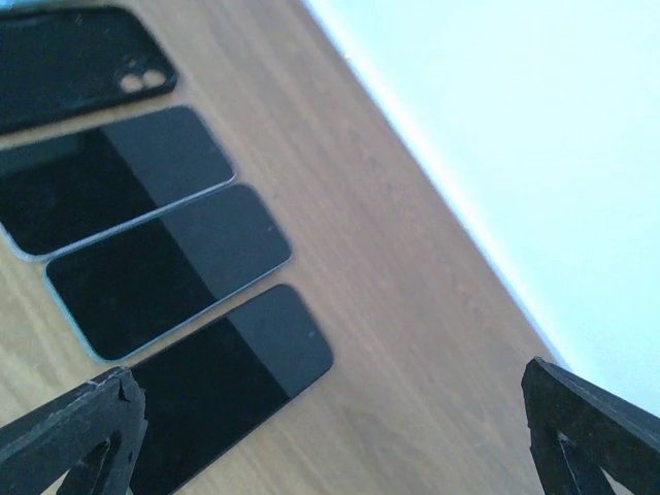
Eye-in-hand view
Query: Can you tell how far the spot at (286,89) is from the camera?
1: 37.5 cm
2: 23.0 cm
3: 61.1 cm
4: 14.1 cm
Result: 1
Query: how far is it the spot at (135,329) to the spot at (372,56)
1: 37.3 cm
2: 26.6 cm
3: 19.0 cm
4: 52.4 cm
Result: 1
Query: Out of the spot at (135,329) and the spot at (512,43), which is closer in?
1: the spot at (512,43)
2: the spot at (135,329)
Result: 2
Query: how about the spot at (330,210), is it farther than 66 cm from the camera
1: Yes
2: No
Result: 2
Query: The spot at (573,447): more than 6 cm from the lens or not?
1: No
2: Yes
Result: 2
Query: I'd like to know the distance between the spot at (286,89) and the spot at (573,447).
1: 36.1 cm
2: 53.9 cm
Result: 1
